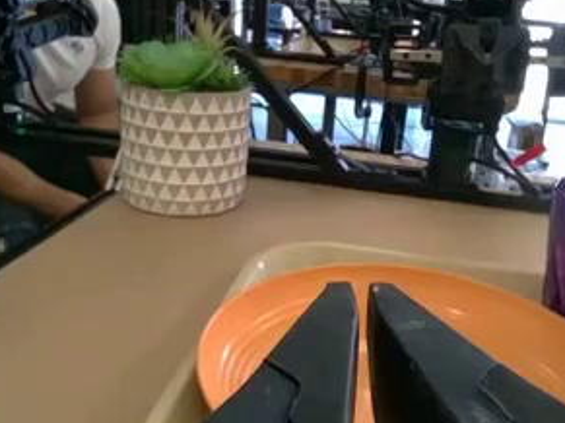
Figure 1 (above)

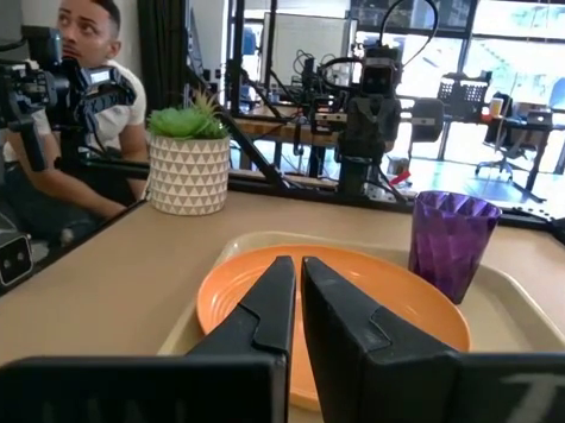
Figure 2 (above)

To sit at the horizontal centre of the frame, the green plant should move right.
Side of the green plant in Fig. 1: left.
